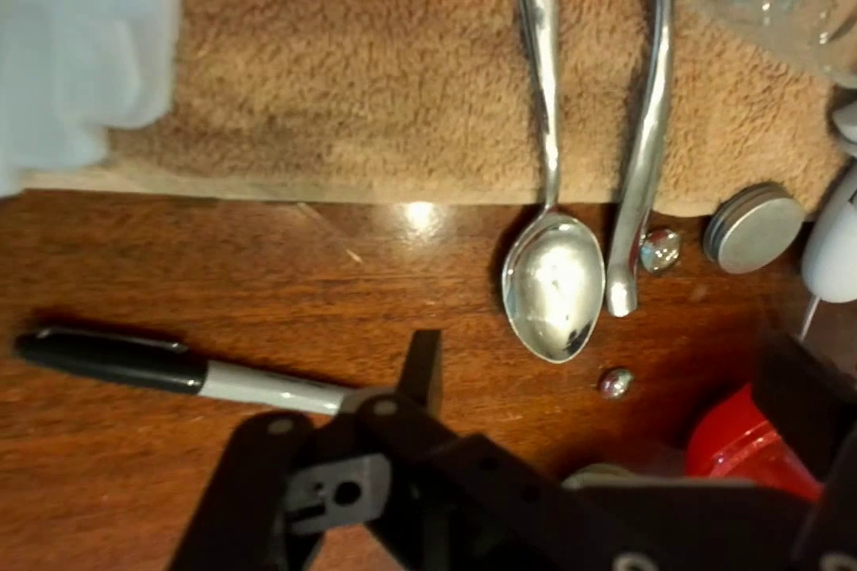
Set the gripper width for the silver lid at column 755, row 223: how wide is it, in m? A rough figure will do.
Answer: Around 0.04 meters.
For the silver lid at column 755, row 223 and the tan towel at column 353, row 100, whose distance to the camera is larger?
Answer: The silver lid.
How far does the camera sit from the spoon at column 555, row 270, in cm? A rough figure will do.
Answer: Around 23 centimeters.
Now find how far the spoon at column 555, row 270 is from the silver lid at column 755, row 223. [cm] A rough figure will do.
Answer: Around 9 centimeters.
